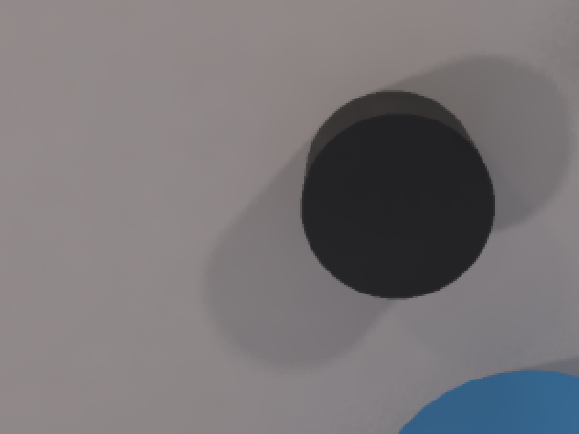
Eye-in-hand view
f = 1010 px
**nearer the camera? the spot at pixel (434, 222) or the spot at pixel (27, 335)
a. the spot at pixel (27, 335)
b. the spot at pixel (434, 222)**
b

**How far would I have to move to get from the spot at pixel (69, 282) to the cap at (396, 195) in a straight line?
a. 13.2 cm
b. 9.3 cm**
b

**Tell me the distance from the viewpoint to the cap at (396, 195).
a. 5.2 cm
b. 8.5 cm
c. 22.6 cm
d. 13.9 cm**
c

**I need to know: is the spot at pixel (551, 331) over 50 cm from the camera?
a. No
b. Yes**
a

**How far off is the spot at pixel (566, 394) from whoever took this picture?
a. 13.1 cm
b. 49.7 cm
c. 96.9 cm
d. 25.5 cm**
d

